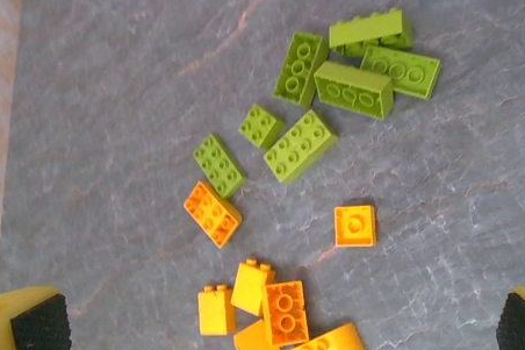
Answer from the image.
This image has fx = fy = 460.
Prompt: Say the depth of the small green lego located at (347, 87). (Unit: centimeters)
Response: About 37.8 centimeters.

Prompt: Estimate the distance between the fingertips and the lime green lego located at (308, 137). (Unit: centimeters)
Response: About 30.8 centimeters.

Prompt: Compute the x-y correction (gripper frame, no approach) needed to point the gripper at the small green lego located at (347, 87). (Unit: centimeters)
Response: 5.5 centimeters to the right; 5.6 centimeters down.

